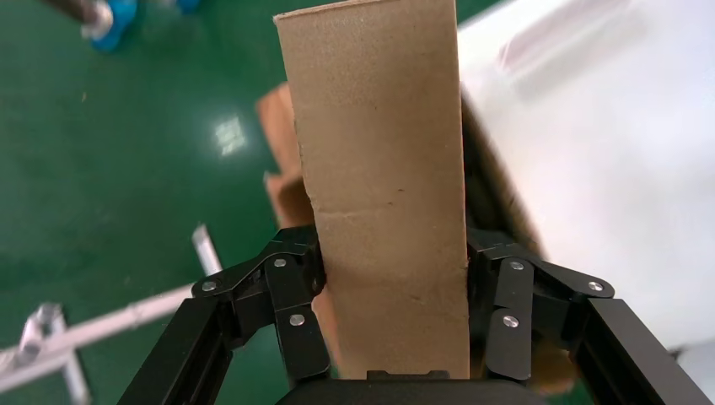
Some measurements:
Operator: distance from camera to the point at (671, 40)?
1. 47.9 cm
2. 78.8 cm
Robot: 1. 47.9 cm
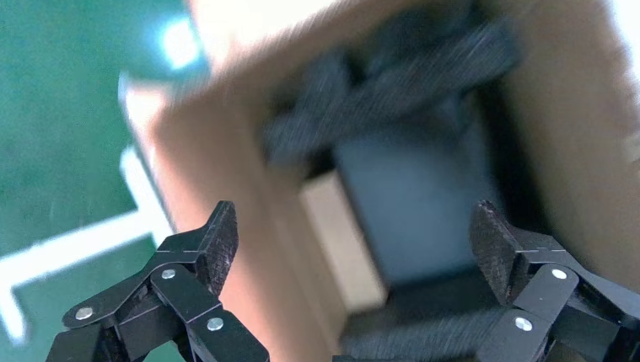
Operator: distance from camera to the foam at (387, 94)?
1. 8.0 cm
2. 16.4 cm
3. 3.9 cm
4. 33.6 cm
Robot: 4. 33.6 cm
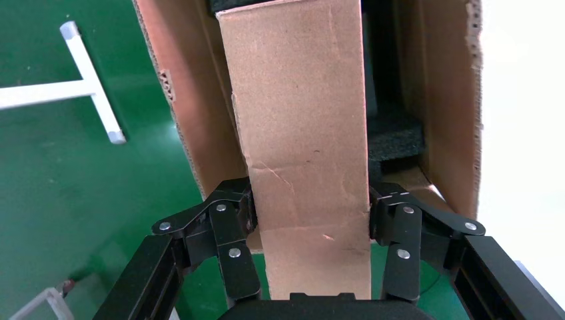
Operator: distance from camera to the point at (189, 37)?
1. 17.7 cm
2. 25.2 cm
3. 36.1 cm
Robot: 3. 36.1 cm
